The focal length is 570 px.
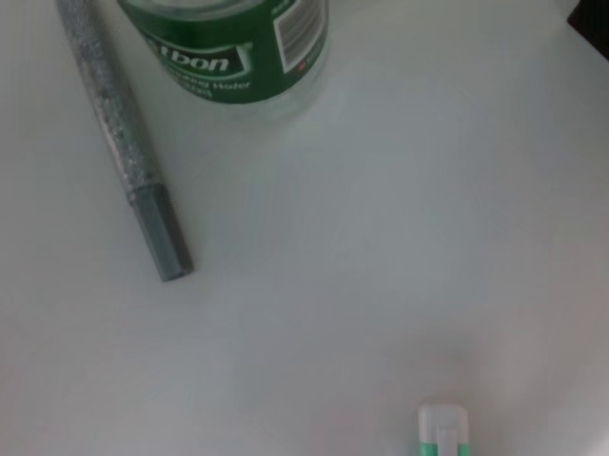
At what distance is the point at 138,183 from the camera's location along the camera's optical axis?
197 mm

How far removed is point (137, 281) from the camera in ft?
0.662

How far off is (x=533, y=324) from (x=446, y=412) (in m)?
0.042

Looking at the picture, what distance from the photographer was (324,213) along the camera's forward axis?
0.664 ft

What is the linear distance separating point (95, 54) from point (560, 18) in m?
0.165

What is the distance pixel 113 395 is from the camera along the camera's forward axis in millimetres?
197

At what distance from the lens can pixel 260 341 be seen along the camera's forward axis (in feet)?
0.649

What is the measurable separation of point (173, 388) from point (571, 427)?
132 millimetres

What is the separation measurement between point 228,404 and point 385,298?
0.210 feet

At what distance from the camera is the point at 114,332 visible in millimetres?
200

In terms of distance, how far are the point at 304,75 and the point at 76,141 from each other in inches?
3.52

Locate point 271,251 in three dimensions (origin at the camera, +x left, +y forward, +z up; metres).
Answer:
(0.014, 0.201, -0.008)

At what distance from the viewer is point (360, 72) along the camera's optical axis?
0.208 metres

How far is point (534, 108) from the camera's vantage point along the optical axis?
20.4cm

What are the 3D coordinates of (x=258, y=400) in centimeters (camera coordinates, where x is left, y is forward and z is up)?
(1.8, 19.5, -5.8)

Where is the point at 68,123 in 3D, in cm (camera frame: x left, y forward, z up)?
(8.7, 21.0, 3.8)

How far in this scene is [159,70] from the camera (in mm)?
211
